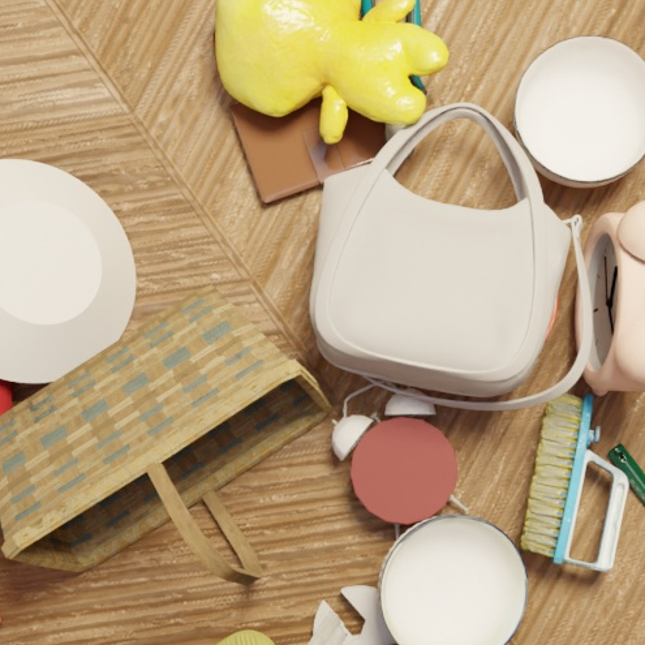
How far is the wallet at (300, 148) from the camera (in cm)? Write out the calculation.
Edge pixels: (237, 137), (386, 137)
Physical span across the view ≈ 12.0 cm
Span in pixels = 386 - 237 = 149 px
Focal length ≈ 1200 px
Depth = focal length * physical span / span in pixels = 1200 * 12.0 / 149 = 96.6 cm
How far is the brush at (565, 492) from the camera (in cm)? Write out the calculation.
Edge pixels: (591, 394), (558, 564)
Physical span across the view ≈ 13.7 cm
Span in pixels = sqrt((591 - 558)^2 + (564 - 394)^2) = 173 px
Depth = focal length * physical span / span in pixels = 1200 * 13.7 / 173 = 95.0 cm
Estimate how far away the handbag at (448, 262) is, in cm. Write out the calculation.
Edge pixels: (452, 103), (452, 408)
Physical span across the view ≈ 23.0 cm
Span in pixels = 408 - 103 = 305 px
Depth = focal length * physical span / span in pixels = 1200 * 23.0 / 305 = 90.5 cm
